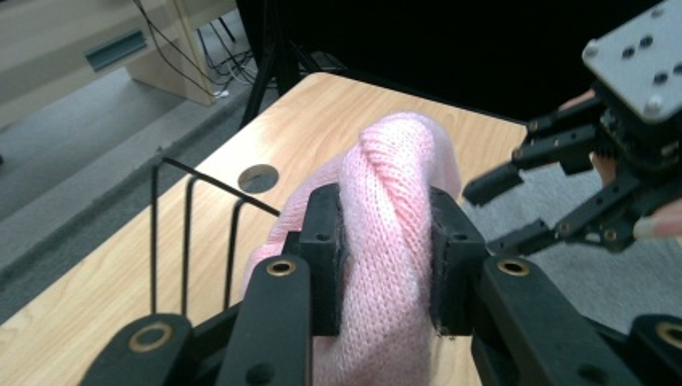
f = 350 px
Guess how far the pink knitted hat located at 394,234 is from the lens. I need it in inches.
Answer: Roughly 3 in from the viewpoint.
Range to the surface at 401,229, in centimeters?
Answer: That's 9 cm.
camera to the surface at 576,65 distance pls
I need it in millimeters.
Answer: Close to 1049 mm.
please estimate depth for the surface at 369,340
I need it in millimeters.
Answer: It's about 77 mm away.
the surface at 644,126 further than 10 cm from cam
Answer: yes
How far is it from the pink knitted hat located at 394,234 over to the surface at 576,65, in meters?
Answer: Around 1.26 m, point to point.
